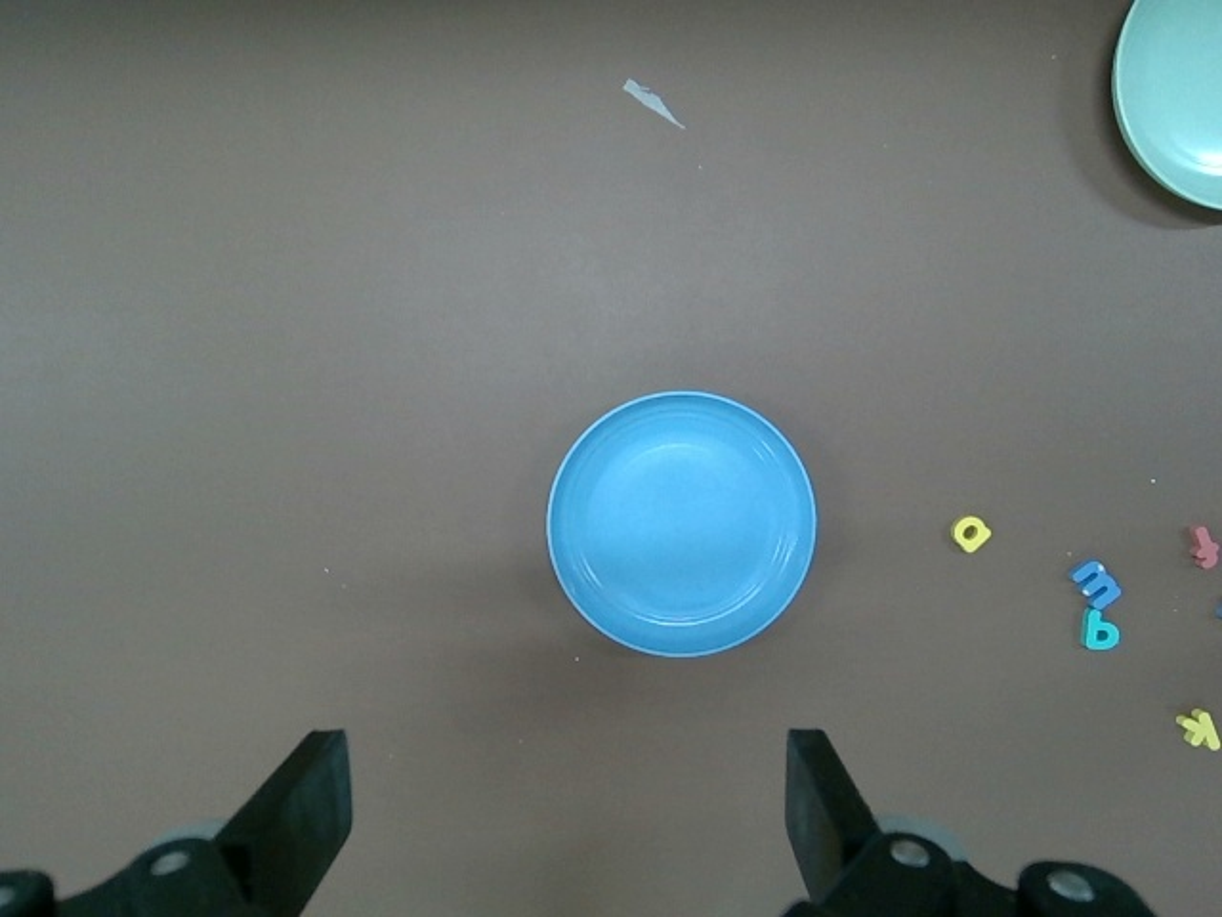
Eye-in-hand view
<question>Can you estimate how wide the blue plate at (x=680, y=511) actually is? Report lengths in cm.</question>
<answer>It's about 19.6 centimeters across.</answer>
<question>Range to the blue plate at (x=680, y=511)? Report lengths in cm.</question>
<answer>About 55.8 centimeters.</answer>
